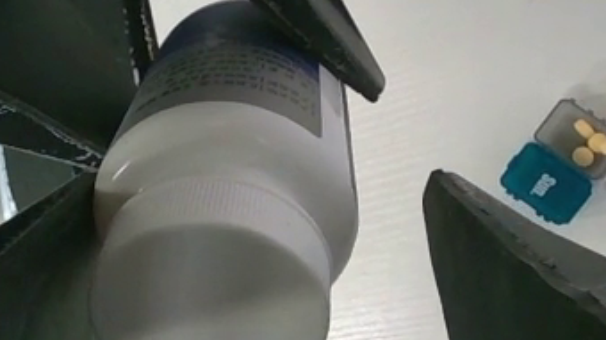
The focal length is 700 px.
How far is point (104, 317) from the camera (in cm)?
11.3
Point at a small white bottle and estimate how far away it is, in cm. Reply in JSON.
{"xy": [223, 187], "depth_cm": 11.0}
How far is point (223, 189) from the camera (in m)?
0.11
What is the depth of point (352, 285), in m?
0.41
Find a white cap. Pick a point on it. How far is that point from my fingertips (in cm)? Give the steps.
Where the fingertips would meet: pixel (267, 186), depth ≈ 14.9 cm
White cap: pixel (212, 273), depth ≈ 10.8 cm
Forward = object depth - fingertip depth = 10.8 - 14.9 = -4.1 cm
Right of the fingertips ≈ -0.8 cm
Down from the fingertips ≈ 0.9 cm
Straight-line distance = √(forward² + right² + down²) = √((-4.1)² + (-0.8)² + 0.9²) = 4.3 cm
